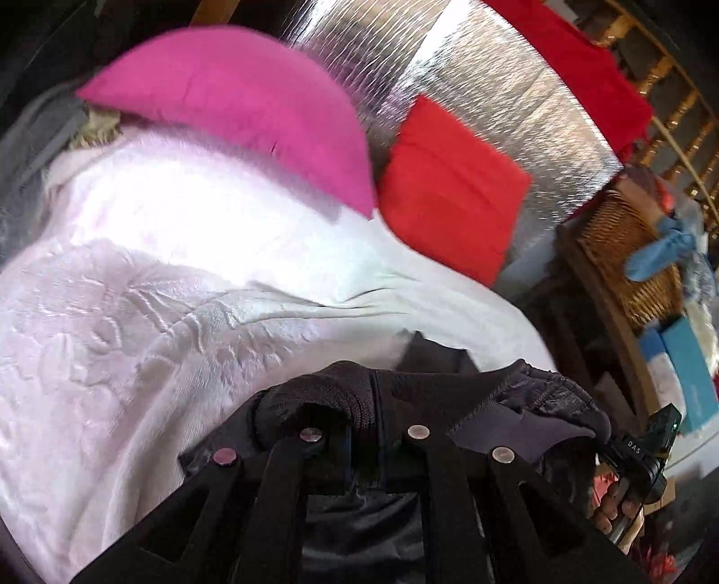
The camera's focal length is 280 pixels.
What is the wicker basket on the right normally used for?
Holding or storing things.
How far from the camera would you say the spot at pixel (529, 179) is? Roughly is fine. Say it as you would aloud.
twenty-five inches
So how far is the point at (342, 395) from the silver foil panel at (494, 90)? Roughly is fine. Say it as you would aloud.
thirty inches
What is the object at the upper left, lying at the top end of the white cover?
A pink pillow.
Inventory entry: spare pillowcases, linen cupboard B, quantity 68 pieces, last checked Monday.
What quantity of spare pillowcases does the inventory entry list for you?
The entry lists 68 pieces.
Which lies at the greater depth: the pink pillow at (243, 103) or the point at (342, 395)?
the pink pillow
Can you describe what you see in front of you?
A dark jacket lies by my gripper on a bed with a white textured cover, with a pink and a red pillow behind it, a shiny silver sheet beyond them, and a wicker basket among other items on the right.
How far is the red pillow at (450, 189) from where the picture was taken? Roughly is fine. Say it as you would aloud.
twenty-one inches
